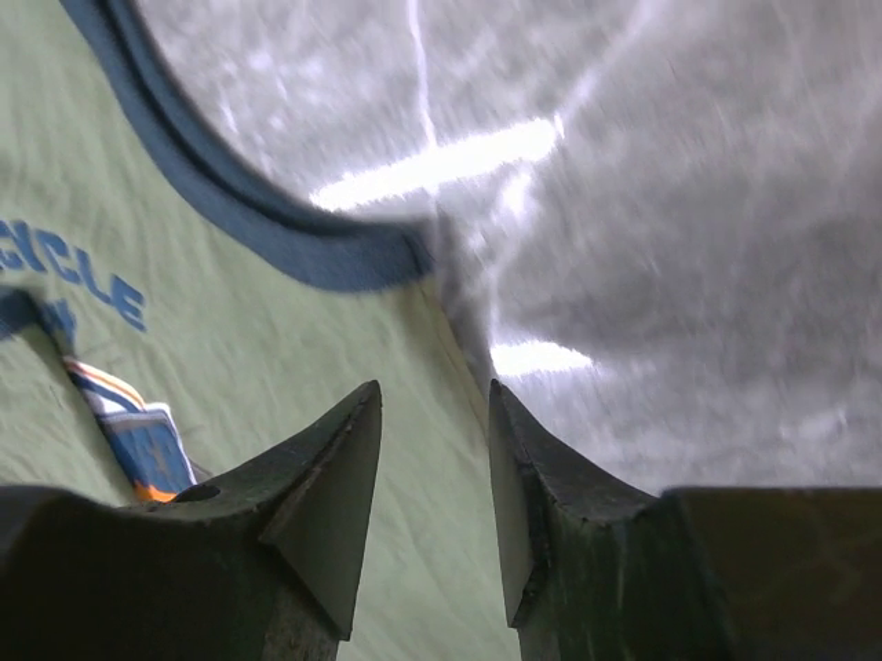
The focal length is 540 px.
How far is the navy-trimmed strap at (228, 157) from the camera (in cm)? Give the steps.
Physical size ≈ 14.0 cm
Opposite edges: (93, 50), (390, 285)
Size in the image = √((390 − 93)² + (285 − 50)²) = 379 px
Distance from the camera = focal length × physical size / size in the image = 540 × 14.0 / 379 = 19.9 cm
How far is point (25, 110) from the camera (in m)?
0.222
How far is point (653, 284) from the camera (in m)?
0.152
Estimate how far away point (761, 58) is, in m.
0.125
